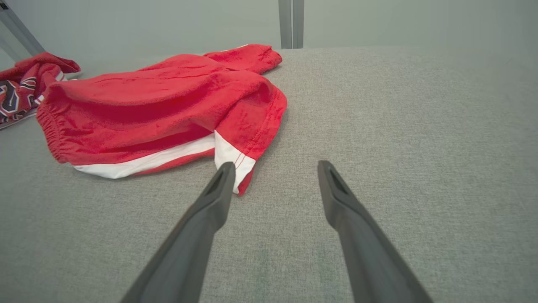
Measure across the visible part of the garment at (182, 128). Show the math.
Physical size ~ 26.6 cm
Edge pixels: (49, 148), (282, 114)
Size in pixels = sqrt((282 - 49)**2 + (148 - 114)**2) = 235 px
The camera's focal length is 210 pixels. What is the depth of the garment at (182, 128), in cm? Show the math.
Distance from the camera = focal length * physical size / size in pixels = 210 * 26.6 / 235 = 23.8 cm
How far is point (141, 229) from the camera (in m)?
0.201
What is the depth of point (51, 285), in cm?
18.5
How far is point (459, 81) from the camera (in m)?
0.296
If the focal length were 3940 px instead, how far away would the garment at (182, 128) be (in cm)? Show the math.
Distance from the camera = focal length * physical size / size in pixels = 3940 * 26.6 / 235 = 446.0 cm
